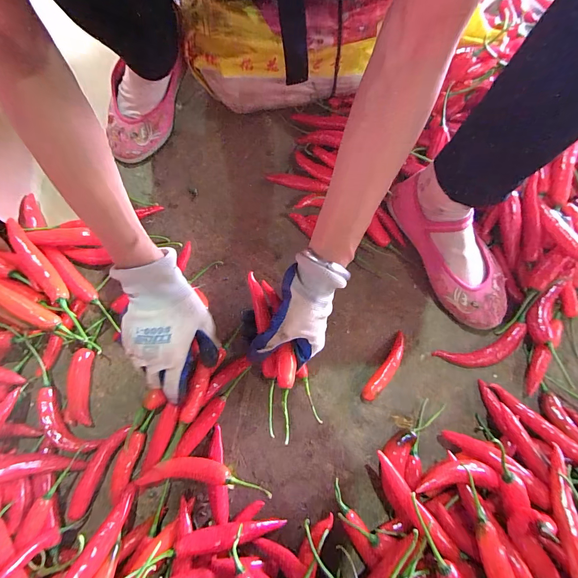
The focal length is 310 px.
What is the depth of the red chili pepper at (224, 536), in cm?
34.1
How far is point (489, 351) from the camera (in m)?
0.398
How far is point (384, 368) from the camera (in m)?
0.397
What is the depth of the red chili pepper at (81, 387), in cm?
39.3
